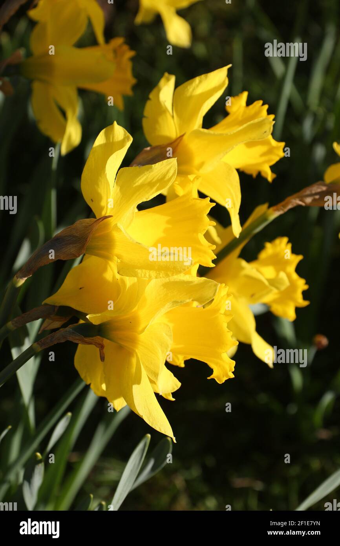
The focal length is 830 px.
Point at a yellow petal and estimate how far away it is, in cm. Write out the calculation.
Pixel: (155, 304)
Endpoints: (101, 329), (214, 281)
Span in the image = sqrt((214 - 101)^2 + (329 - 281)^2) = 123 px
Physical span: about 5.3 cm
Distance from the camera = focal length * physical span / span in the image = 830 * 5.3 / 123 = 35.8 cm
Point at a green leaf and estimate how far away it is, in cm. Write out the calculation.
Pixel: (66, 449)
Endpoints: (43, 504), (90, 390)
Span in the image = sqrt((90 - 43)^2 + (504 - 390)^2) = 123 px
Physical span: about 7.3 cm
Distance from the camera = focal length * physical span / span in the image = 830 * 7.3 / 123 = 49.3 cm
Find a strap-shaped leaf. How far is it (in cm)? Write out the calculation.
Pixel: (130, 473)
Endpoints: (113, 510), (148, 434)
Span in the image = sqrt((148 - 113)^2 + (510 - 434)^2) = 84 px
Physical span: about 4.3 cm
Distance from the camera = focal length * physical span / span in the image = 830 * 4.3 / 84 = 42.5 cm
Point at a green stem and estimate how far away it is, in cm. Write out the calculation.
Pixel: (51, 199)
Endpoints: (48, 239), (58, 142)
Span in the image = sqrt((58 - 48)^2 + (239 - 142)^2) = 98 px
Physical span: about 5.8 cm
Distance from the camera = focal length * physical span / span in the image = 830 * 5.8 / 98 = 49.1 cm
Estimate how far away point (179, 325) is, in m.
0.381
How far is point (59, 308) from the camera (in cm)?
37.1
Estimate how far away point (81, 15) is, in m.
0.508
